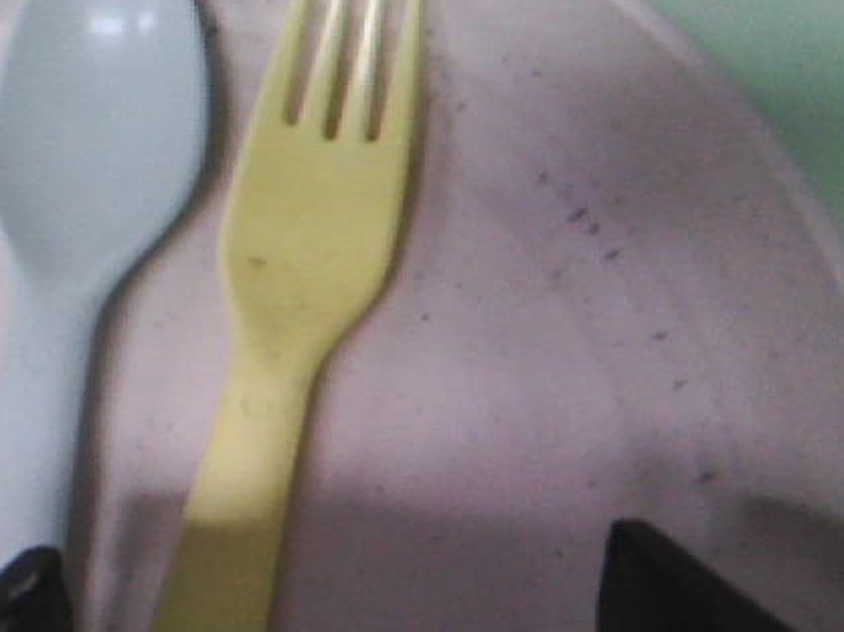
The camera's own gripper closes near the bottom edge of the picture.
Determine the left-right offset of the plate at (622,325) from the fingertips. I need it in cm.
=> 4.0 centimetres to the right
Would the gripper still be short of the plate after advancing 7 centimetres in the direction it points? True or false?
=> False
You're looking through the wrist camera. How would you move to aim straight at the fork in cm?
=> 0.4 centimetres to the left; 4.2 centimetres up
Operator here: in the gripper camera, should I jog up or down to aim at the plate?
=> Up
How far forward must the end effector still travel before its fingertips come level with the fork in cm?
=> 4.2 centimetres
